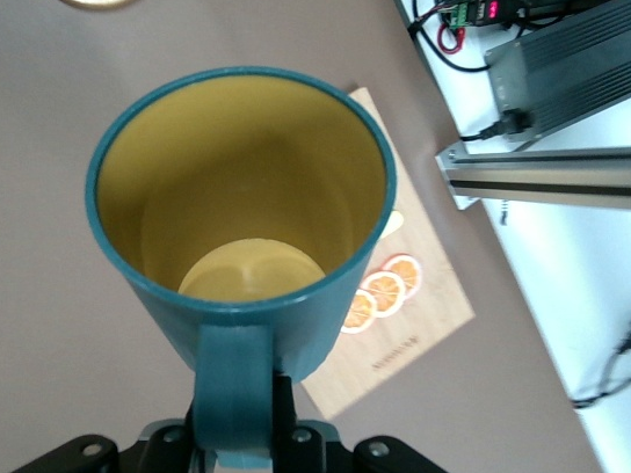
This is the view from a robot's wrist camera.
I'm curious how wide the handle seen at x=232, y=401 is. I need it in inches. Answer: about 0.7 in
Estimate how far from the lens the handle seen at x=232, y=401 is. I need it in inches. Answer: about 4.0 in
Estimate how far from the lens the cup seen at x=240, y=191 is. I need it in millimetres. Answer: about 176 mm
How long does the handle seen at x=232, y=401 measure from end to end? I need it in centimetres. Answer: about 2.9 cm
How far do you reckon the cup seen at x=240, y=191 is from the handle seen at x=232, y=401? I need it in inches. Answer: about 3.7 in
